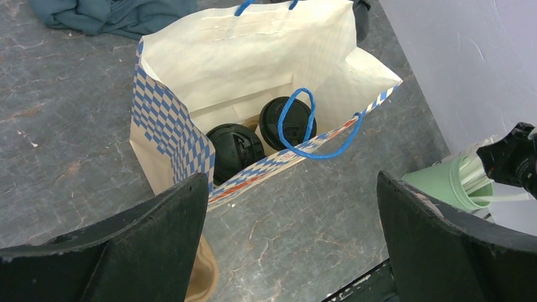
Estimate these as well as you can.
Operator: Determine how far the end effector tips are from the black lid at (x=297, y=117).
Robot: about 316 mm
Operator: Determine how far the end effector tips are from the paper bag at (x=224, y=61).
Robot: about 292 mm
